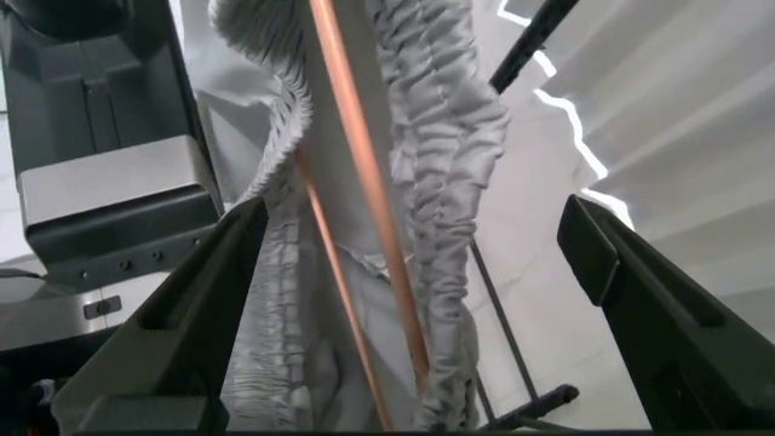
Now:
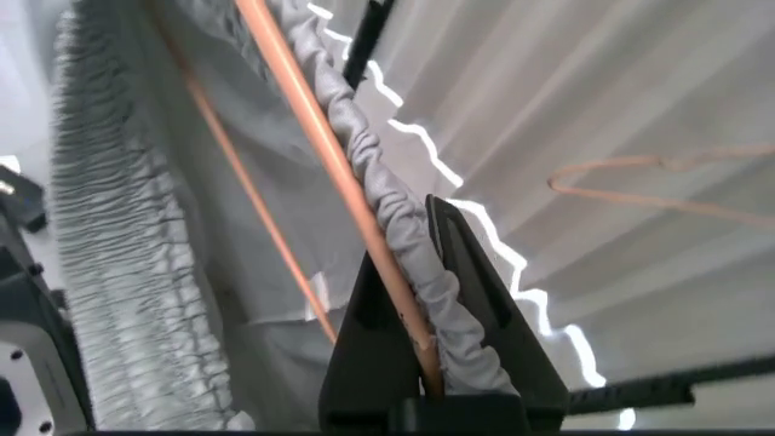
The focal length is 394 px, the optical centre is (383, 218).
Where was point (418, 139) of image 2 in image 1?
[563, 116]
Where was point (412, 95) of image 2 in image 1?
[572, 62]
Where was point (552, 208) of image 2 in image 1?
[721, 226]
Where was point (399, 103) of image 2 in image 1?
[551, 72]
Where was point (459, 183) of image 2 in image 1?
[603, 174]
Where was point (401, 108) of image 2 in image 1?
[553, 78]
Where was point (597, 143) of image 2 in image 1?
out of view
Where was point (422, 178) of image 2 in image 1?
[560, 160]
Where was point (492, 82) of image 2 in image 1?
[680, 62]
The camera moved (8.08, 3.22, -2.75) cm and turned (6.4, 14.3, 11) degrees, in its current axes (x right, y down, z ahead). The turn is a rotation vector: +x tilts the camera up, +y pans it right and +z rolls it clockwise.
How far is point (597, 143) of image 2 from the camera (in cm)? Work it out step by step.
In image 1: out of view, so can't triangulate
Estimated depth ≈ 110.4 cm
